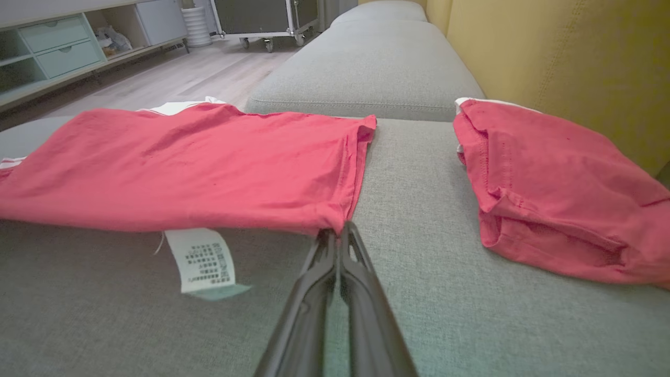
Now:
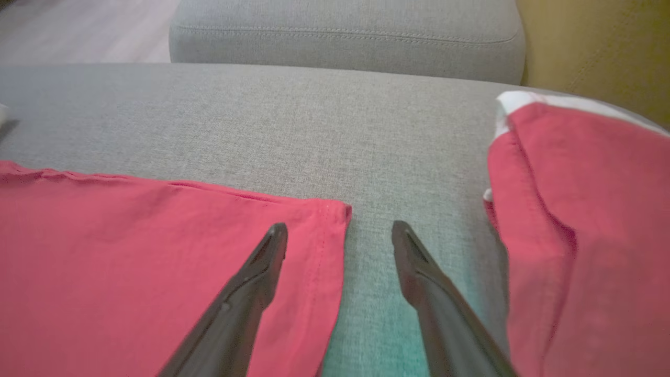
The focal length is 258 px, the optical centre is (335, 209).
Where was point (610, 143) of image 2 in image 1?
[507, 112]
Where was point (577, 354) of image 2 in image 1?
[500, 179]
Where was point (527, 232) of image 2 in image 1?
[470, 139]
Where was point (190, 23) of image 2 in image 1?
[265, 99]
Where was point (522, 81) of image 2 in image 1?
hidden
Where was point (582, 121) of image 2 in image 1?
[493, 105]
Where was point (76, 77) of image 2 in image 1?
hidden
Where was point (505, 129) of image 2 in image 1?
[459, 111]
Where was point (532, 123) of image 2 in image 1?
[469, 106]
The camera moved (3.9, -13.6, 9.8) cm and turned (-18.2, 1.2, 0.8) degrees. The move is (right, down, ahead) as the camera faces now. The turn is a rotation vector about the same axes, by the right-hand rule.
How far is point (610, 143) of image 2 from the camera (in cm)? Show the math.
In image 1: (507, 112)
Lens distortion: too large to triangulate
Depth by eye: about 10.4 cm
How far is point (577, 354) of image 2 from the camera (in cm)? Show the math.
In image 1: (500, 179)
Lens distortion: too large to triangulate
Depth by eye: about 8.5 cm
